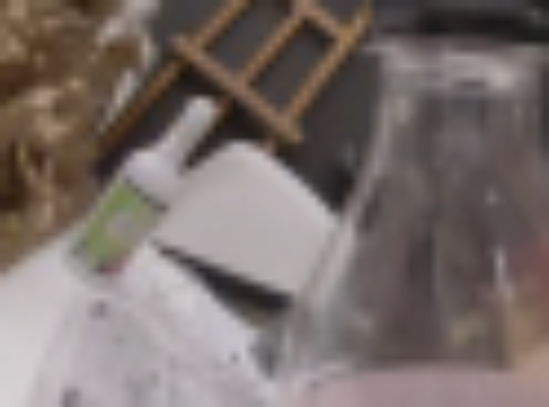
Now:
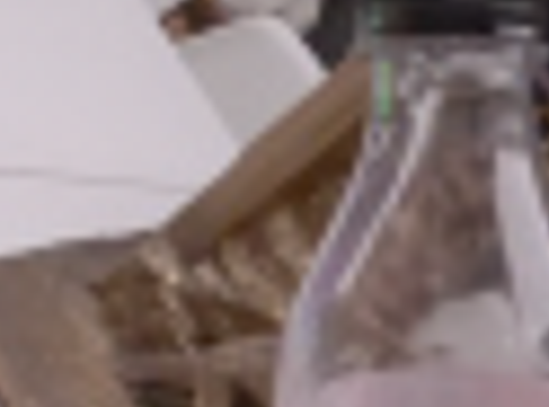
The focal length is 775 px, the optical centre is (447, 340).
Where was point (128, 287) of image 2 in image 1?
out of view
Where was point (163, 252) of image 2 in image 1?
out of view
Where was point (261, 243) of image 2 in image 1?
out of view
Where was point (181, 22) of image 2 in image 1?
out of view
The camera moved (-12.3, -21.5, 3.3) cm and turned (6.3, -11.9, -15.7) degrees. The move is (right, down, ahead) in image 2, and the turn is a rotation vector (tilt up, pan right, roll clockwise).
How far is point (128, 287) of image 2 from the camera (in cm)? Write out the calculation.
In image 1: out of view, so can't triangulate
Depth ≈ 50.9 cm
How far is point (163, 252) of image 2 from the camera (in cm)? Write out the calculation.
In image 1: out of view, so can't triangulate
Depth ≈ 51.2 cm
